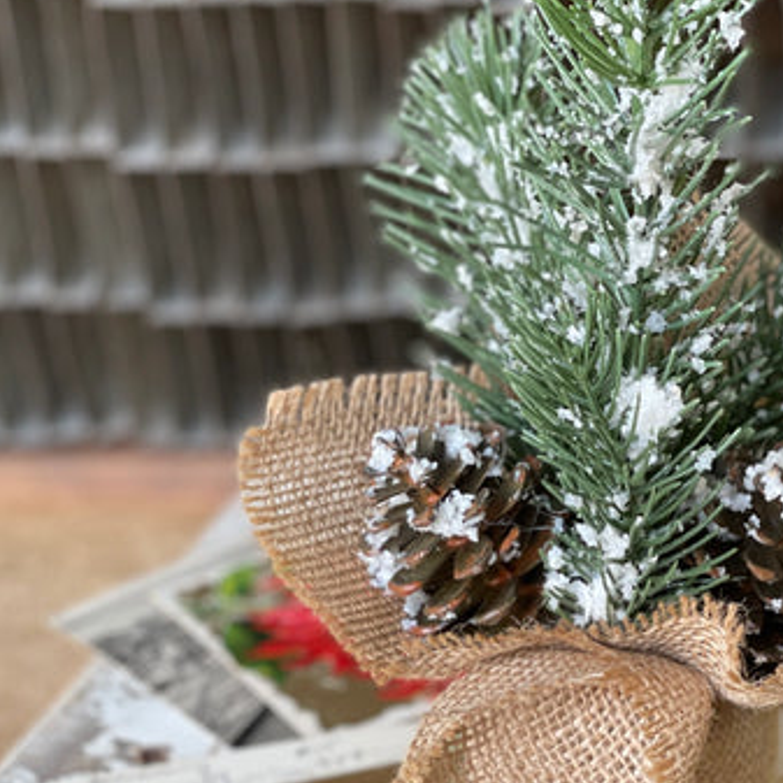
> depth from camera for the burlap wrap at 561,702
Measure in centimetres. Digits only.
49.7
